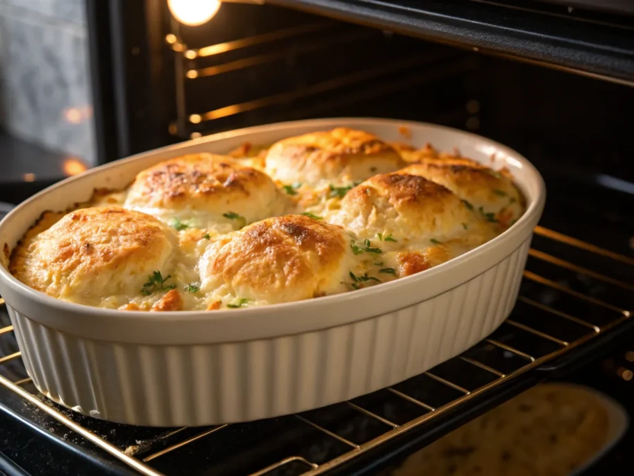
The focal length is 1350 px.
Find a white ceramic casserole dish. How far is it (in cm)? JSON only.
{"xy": [264, 336], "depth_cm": 67.6}
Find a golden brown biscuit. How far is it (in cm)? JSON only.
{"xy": [94, 254], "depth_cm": 72.5}
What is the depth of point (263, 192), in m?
0.81
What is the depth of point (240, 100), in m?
0.99
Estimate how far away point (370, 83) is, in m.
1.07
